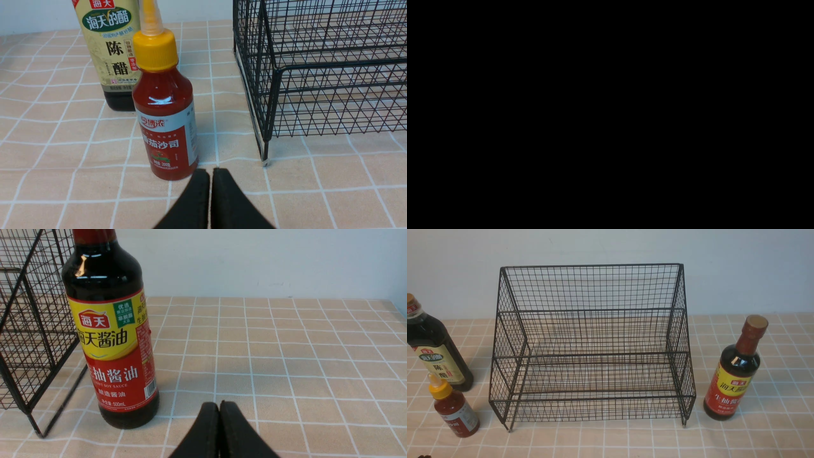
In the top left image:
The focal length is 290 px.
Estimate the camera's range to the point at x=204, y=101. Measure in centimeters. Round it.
about 38 cm
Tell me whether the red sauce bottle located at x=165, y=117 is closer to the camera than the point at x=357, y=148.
yes
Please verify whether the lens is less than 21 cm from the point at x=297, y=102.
no
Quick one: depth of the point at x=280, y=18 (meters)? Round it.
about 0.56 m
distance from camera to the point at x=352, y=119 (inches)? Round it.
about 13 in
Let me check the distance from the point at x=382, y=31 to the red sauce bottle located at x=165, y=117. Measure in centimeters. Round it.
about 45 cm
